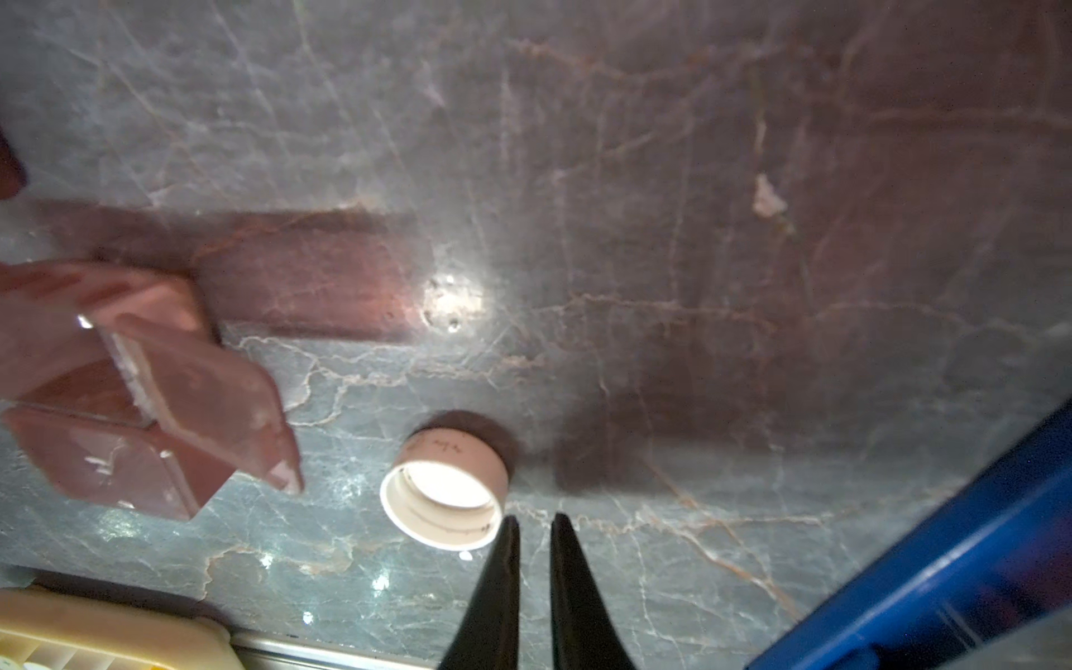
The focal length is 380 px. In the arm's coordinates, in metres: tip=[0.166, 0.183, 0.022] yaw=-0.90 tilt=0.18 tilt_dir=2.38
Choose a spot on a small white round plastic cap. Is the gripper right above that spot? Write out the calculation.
Small white round plastic cap: at (444, 484)
Going straight down, the gripper lands at: (534, 493)
Gap right in the image ≈ -0.025 m
Gap up in the image ≈ 0.002 m
Image right, in the arm's axes = (cos(yaw), sin(yaw)) = (cos(-0.90), sin(-0.90)) = (0.622, -0.783)
Image up, in the arm's axes = (-sin(yaw), cos(yaw)) = (0.783, 0.622)
Move = gap right × image right + gap up × image up = -0.025 × (0.622, -0.783) + 0.002 × (0.783, 0.622) = (-0.014, 0.021) m
Target = tip + move = (0.166, 0.183) + (-0.014, 0.021) = (0.152, 0.204) m
Length of the move = √((-0.014)² + 0.021²) = 0.025 m
Lined up (within 0.02 m)? 0.025 ≥ 0.02, so no
